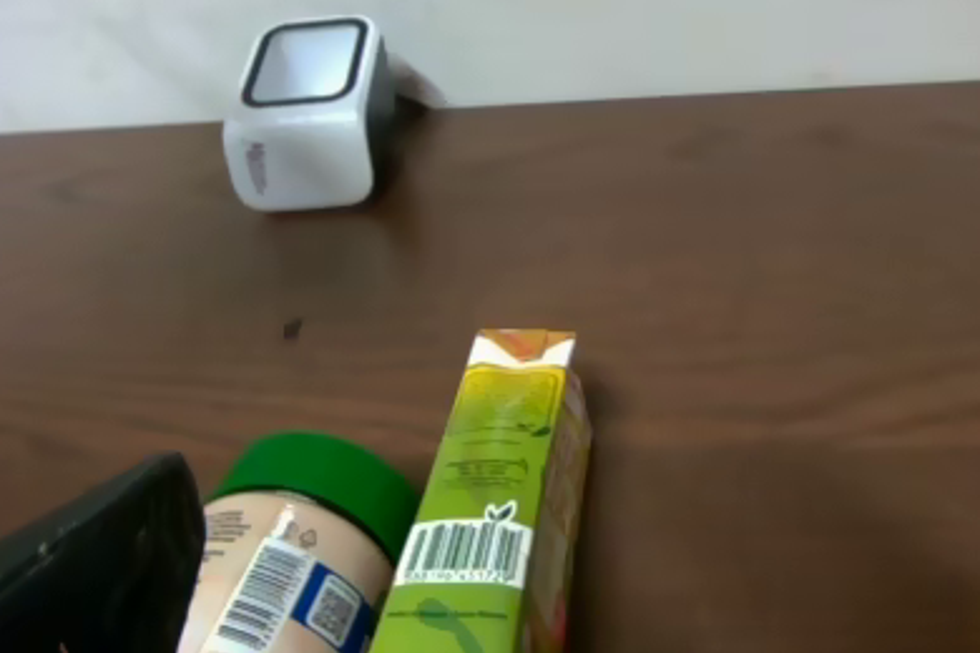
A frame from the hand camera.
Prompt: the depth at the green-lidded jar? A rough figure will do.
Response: 23 cm or so.

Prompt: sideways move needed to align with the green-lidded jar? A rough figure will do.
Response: I'd say 8 cm left.

